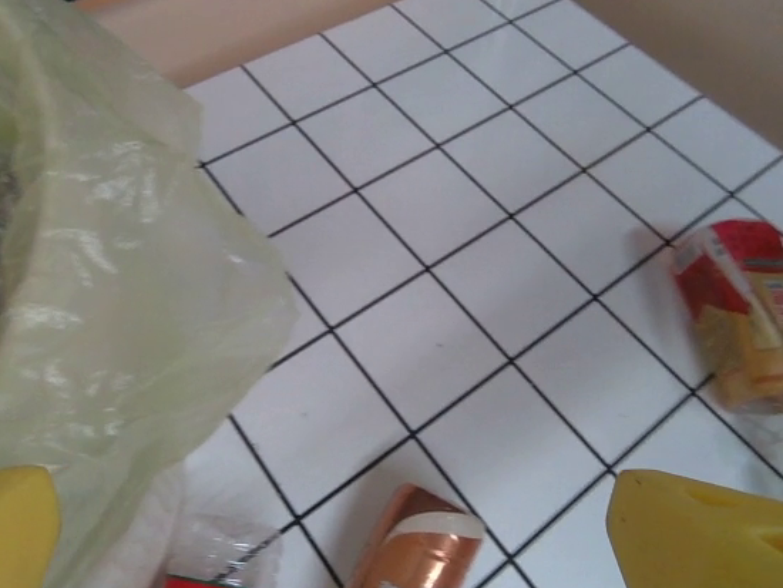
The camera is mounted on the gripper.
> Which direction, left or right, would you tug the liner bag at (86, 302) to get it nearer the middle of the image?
right
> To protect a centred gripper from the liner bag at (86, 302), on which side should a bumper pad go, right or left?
left
